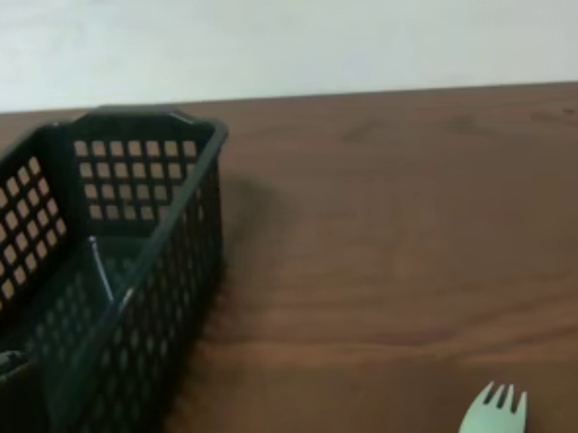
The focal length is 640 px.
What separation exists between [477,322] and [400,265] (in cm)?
6.4

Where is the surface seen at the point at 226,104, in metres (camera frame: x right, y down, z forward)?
(-0.059, -0.108, 0.613)

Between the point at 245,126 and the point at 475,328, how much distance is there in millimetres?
306

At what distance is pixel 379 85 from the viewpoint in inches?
23.35

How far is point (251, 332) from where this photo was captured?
1.163 feet

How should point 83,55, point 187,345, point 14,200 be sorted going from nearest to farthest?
1. point 187,345
2. point 14,200
3. point 83,55

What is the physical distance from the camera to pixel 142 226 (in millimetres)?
428

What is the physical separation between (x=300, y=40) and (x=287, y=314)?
0.302m

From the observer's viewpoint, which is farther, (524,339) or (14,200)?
(14,200)

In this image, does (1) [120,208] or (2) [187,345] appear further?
(1) [120,208]

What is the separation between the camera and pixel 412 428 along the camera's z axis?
29.1cm

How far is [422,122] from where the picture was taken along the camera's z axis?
0.541m

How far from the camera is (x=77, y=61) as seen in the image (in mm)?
608

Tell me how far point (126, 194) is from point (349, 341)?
17.8 cm

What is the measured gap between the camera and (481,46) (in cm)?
56.2

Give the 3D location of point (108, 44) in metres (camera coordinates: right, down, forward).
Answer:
(-0.166, -0.160, 0.594)

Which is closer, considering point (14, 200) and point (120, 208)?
point (14, 200)

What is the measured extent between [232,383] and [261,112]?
0.321 metres

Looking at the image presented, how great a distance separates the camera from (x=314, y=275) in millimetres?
388

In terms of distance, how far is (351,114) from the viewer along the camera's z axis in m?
0.570

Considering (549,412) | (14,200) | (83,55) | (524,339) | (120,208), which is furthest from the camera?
(83,55)

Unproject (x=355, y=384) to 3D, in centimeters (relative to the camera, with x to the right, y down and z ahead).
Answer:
(3.3, 8.2, 31.6)

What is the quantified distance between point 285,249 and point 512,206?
0.157 m
